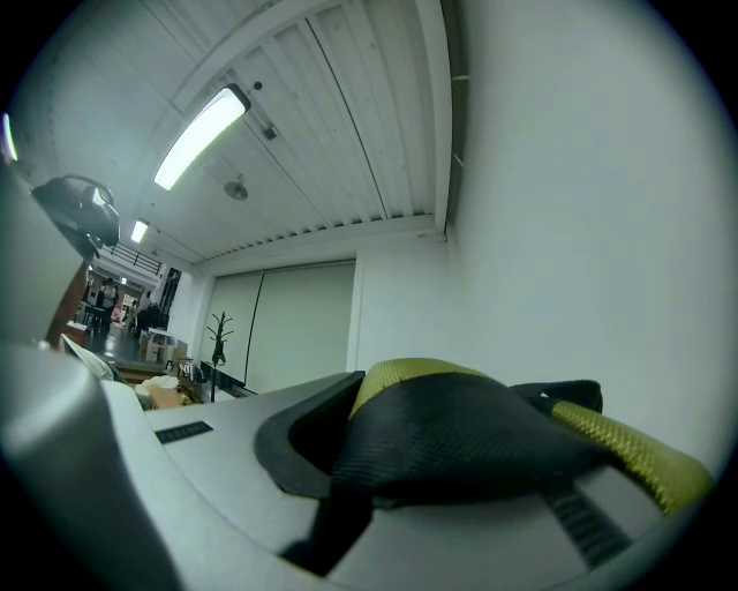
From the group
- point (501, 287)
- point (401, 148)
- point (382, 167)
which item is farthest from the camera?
point (382, 167)

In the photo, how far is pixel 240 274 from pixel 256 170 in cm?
216.9

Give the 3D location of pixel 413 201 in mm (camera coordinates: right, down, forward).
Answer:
(396, -847, 1492)

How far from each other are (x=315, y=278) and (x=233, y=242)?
1554 mm

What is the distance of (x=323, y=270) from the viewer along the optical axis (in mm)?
2117

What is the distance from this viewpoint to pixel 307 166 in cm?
116.3

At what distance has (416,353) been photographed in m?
1.382

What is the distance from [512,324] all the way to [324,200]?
1.719 m

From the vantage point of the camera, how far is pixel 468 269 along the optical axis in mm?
1162

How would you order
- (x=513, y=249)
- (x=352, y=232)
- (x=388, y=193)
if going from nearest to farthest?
(x=513, y=249), (x=388, y=193), (x=352, y=232)

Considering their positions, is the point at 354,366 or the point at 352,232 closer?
the point at 354,366

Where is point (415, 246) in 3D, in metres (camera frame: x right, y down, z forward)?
(0.447, -0.459, 1.677)

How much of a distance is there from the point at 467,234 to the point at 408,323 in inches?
33.51

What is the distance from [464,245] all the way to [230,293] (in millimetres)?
3546

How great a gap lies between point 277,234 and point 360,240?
1.185 metres

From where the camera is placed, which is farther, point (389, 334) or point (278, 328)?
point (278, 328)

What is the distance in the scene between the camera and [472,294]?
110.2cm

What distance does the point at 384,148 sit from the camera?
1.012m

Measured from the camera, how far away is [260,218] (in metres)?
1.759

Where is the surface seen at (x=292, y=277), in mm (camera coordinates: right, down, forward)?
(-1066, -202, 2245)

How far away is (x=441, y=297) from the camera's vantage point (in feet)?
4.798

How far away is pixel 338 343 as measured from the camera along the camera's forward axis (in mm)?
1770

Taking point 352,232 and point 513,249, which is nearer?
point 513,249
